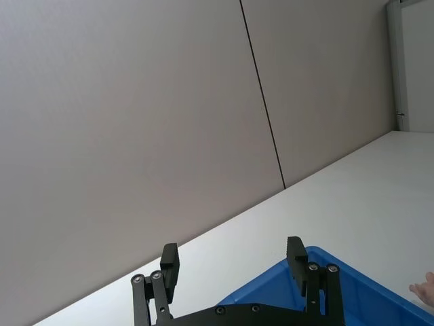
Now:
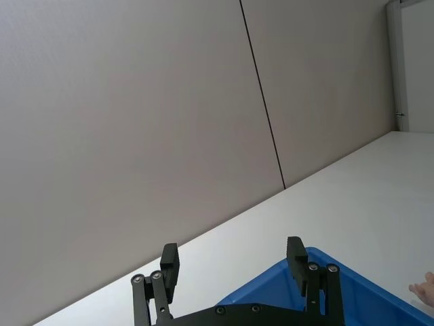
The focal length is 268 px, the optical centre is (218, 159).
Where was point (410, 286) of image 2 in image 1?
[411, 286]
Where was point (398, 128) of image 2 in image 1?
[398, 128]
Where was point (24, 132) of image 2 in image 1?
[24, 131]
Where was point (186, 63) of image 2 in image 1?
[186, 62]
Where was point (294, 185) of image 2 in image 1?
[295, 184]
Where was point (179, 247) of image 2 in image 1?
[179, 247]
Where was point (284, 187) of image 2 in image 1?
[284, 187]
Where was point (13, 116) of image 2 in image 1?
[13, 115]
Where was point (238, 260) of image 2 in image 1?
[239, 260]
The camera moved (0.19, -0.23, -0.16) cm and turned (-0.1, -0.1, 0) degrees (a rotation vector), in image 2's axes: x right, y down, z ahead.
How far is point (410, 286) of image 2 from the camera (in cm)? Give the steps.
In image 1: (411, 286)
Lens distortion: small
Without the rotation = (411, 286) rotated by (0.1, 0.1, 0) degrees = (412, 286)
Shift in x = 412 - 410 = 2 px, too small to triangulate
Depth: about 28.8 cm
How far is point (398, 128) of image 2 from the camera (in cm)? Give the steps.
In image 1: (398, 128)
Lens distortion: small
Without the rotation = (398, 128) rotated by (0.1, 0.1, 0) degrees = (399, 127)
Shift in x = 399 - 398 = 1 px, too small to triangulate
Depth: about 79.3 cm
